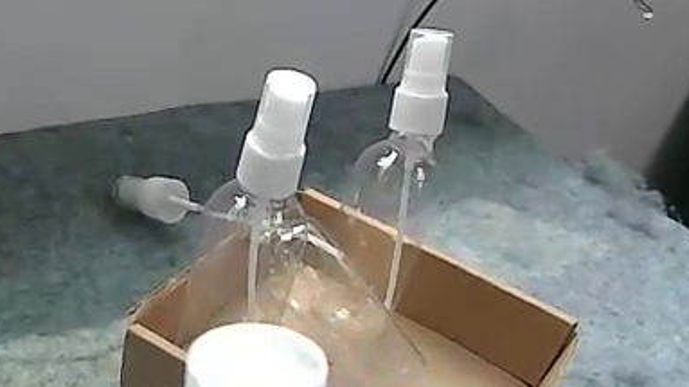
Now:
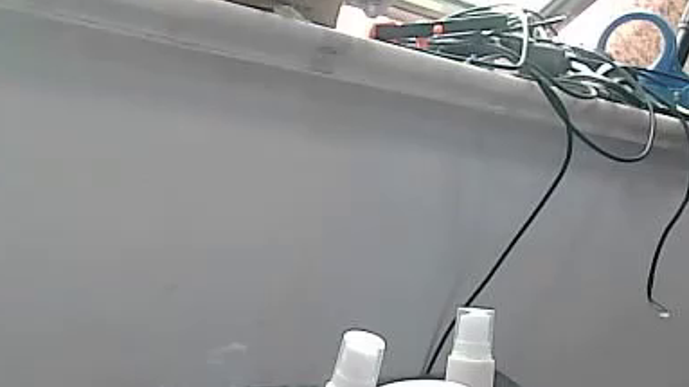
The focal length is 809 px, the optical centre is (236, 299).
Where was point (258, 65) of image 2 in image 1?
out of view
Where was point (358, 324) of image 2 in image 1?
[307, 34]
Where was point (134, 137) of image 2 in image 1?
out of view
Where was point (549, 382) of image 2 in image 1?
[513, 91]
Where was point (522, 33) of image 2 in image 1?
out of view
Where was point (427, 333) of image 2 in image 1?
[384, 41]
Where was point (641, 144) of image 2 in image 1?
out of view
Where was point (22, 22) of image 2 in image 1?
out of view
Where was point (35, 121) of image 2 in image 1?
out of view
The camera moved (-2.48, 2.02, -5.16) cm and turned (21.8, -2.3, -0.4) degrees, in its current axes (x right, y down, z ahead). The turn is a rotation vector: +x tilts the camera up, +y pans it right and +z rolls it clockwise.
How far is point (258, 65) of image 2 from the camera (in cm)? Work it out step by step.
In image 1: out of view, so can't triangulate
Depth ≈ 53.2 cm
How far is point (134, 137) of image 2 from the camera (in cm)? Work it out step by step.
In image 1: out of view, so can't triangulate
Depth ≈ 50.2 cm
